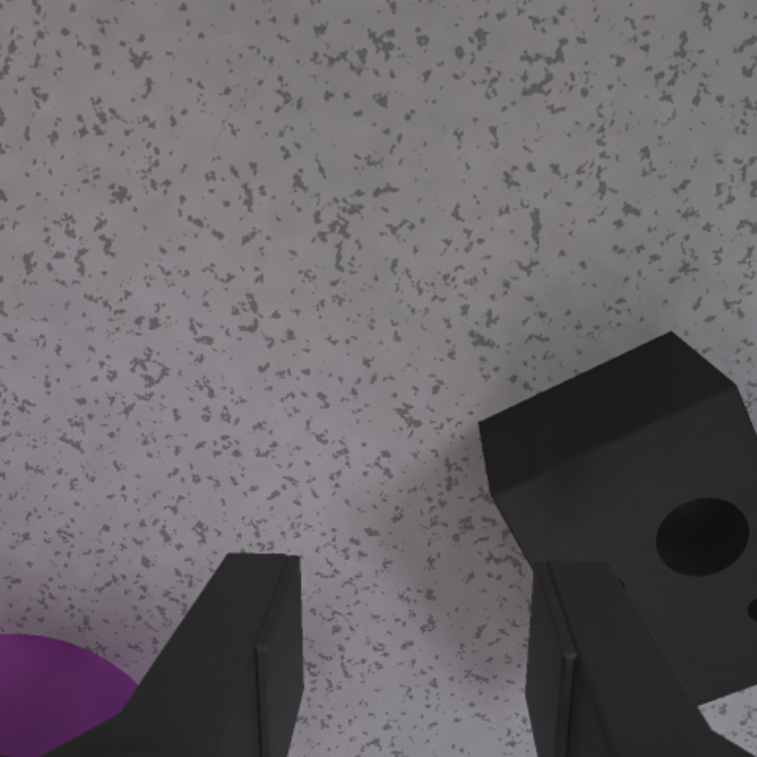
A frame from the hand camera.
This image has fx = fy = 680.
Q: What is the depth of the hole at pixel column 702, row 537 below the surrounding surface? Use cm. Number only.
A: 1.3
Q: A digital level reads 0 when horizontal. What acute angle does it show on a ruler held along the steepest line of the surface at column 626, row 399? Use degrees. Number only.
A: 90
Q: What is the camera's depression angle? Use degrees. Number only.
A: 69
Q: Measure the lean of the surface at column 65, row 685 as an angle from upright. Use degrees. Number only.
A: 0
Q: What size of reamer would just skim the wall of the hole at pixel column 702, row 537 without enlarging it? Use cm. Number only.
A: 1.7
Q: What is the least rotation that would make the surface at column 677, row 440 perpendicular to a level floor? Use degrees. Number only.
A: 90
